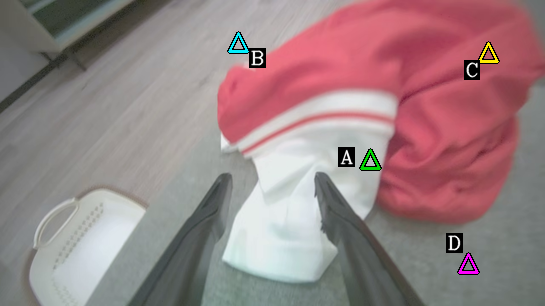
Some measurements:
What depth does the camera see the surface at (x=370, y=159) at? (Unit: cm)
10.3 cm from the camera.

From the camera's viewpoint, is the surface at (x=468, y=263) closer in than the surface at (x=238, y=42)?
yes

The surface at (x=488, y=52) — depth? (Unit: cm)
Estimated at 10.1 cm.

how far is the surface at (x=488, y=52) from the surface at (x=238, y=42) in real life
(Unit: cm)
Around 106.8 cm, point to point.

